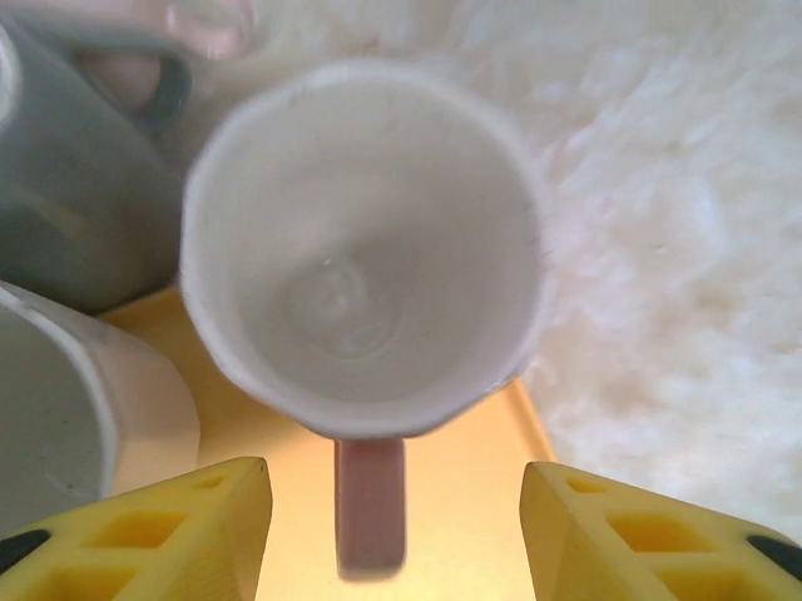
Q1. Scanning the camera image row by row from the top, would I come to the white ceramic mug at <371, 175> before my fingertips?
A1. yes

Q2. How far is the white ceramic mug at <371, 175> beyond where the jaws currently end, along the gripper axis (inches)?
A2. 2.9 in

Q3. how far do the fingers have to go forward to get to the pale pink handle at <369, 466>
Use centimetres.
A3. 1.4 cm

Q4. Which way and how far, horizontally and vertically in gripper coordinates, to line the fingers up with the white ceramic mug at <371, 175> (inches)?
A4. 0.3 in to the left / 1.7 in up

